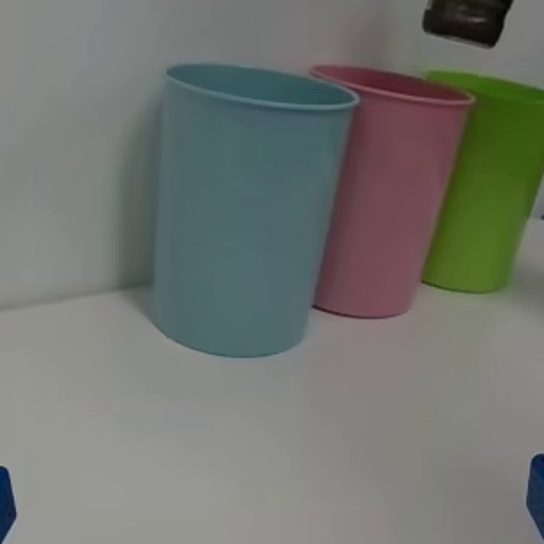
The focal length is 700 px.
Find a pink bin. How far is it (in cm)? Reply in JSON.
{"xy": [399, 153], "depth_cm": 57.5}
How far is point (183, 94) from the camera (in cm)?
48.0
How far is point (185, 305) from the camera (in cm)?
55.6
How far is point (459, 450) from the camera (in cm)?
48.5
